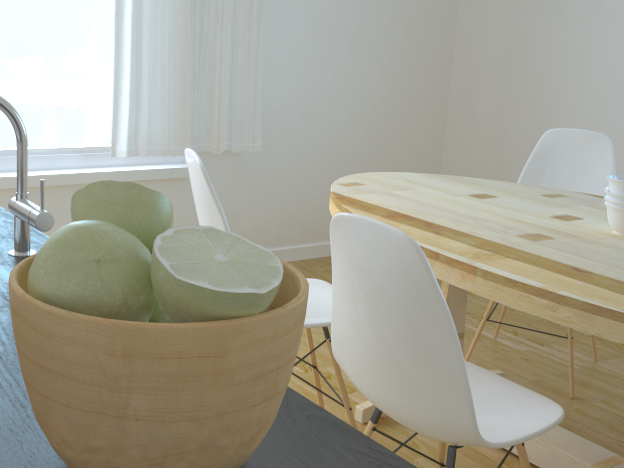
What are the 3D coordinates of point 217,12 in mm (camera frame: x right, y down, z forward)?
(-429, -1010, 4025)

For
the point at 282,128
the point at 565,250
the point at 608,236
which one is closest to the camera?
the point at 565,250

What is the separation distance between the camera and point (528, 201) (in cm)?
294

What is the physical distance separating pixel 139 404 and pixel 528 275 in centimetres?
165

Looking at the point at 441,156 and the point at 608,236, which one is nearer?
the point at 608,236

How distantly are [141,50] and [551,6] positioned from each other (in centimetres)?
211

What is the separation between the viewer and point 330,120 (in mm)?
4684

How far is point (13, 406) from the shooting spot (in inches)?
27.9

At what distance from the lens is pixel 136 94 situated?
388 centimetres

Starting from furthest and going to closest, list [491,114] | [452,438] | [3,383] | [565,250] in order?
[491,114] > [565,250] > [452,438] > [3,383]

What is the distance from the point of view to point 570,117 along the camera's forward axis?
4.56m

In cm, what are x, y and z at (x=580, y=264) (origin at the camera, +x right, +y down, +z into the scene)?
(64, 7, 220)

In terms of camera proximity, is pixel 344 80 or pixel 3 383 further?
pixel 344 80

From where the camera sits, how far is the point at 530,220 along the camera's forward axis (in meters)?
2.65

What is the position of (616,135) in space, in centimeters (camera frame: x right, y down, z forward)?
(145, -47, 436)

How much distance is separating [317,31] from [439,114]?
1.03 meters

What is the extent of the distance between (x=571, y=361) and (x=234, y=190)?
186 centimetres

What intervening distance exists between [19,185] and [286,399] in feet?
1.72

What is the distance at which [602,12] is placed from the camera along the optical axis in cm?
436

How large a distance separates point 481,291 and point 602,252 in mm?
429

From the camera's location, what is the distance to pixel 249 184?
4455 millimetres

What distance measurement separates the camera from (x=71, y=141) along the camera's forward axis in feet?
12.8

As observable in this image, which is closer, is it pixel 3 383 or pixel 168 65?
pixel 3 383
